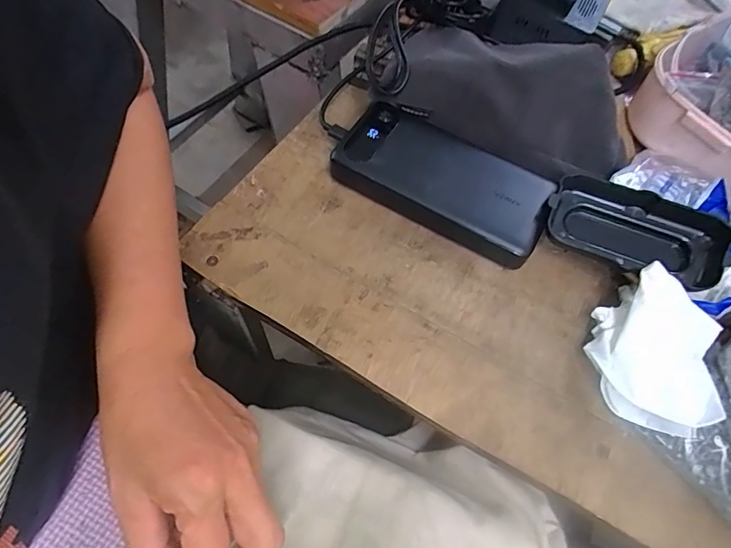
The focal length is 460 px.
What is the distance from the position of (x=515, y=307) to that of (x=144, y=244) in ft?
0.77

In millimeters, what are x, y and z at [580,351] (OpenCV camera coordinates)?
(139, 50, 296)

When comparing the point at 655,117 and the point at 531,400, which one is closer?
the point at 531,400

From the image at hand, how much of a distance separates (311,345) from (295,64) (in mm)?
393

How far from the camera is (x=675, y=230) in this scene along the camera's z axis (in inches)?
12.13

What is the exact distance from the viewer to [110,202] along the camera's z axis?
26.5 cm

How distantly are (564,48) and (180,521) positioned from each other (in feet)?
1.27

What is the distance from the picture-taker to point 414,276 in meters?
0.32

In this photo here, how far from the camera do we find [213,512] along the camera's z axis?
8.43 inches

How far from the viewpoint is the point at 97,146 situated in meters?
0.26

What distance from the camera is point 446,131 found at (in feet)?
1.15

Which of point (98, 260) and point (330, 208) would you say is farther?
point (330, 208)

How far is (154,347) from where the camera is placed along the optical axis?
0.25 metres

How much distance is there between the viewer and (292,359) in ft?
1.51

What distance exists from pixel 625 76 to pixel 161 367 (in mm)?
431

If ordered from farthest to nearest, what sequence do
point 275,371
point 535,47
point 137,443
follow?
point 275,371, point 535,47, point 137,443

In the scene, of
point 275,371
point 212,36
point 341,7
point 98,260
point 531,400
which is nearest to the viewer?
point 98,260

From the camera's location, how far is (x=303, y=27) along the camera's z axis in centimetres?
49.8

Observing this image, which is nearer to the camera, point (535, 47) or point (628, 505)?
point (628, 505)

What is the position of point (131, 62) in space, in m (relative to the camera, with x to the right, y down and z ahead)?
(-0.142, -0.128, 0.285)

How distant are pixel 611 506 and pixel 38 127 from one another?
1.141 ft

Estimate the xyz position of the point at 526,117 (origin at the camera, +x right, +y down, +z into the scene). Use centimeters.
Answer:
(11.7, -11.3, 33.4)

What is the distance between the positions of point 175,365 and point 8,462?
0.08 metres
